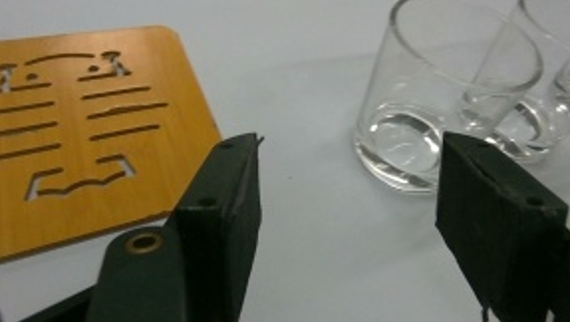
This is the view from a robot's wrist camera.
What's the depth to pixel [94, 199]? Its depth is about 203mm.
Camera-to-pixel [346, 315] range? 191mm.
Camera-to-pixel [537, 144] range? Close to 257mm.
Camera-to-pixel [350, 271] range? 203mm or so.
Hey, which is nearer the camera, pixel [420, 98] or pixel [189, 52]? Closer: pixel [420, 98]
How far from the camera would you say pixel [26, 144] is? About 216mm.
